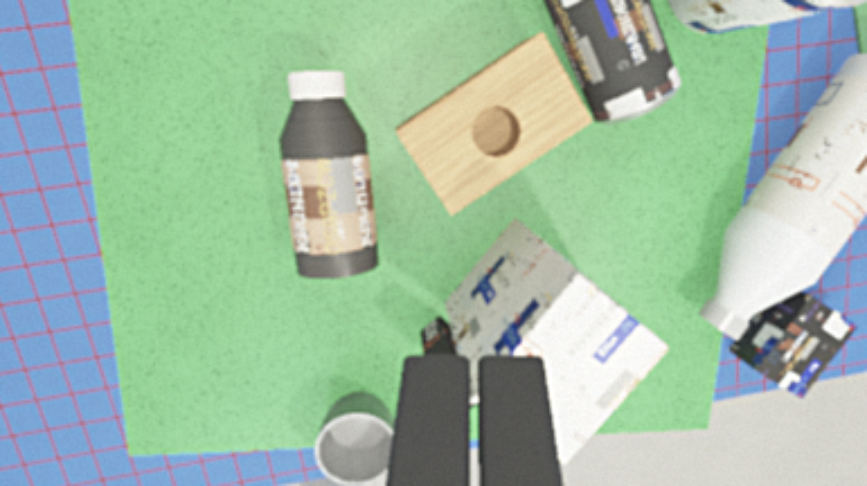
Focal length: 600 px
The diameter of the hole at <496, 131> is 1.1 inches.
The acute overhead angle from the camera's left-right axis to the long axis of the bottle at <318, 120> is 86°.
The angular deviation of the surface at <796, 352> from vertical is 90°.
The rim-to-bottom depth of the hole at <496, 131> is 1.1 inches.
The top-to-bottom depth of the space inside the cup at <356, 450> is 1.4 inches.
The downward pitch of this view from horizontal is 76°.
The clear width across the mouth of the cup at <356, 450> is 1.9 inches.
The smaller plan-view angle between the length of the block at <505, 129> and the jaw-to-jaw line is 33°.
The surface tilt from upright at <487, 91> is 89°.
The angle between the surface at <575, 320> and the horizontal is 0°.
